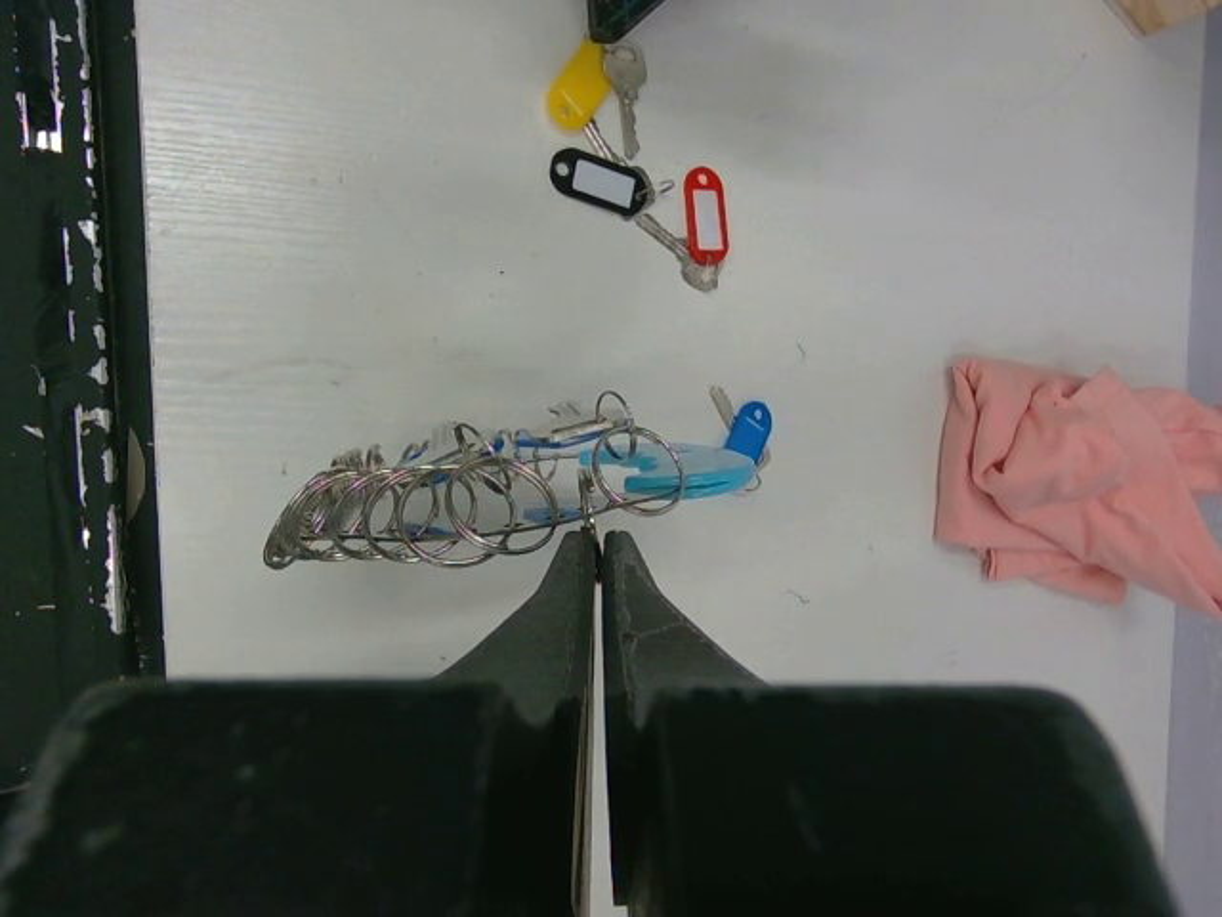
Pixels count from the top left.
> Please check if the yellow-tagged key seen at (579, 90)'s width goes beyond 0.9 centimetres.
Yes.
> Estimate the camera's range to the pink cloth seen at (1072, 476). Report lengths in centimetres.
About 42.8 centimetres from the camera.
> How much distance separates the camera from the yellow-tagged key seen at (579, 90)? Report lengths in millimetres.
It's 335 millimetres away.
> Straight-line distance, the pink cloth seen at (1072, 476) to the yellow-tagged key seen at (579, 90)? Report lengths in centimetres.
My estimate is 34.4 centimetres.
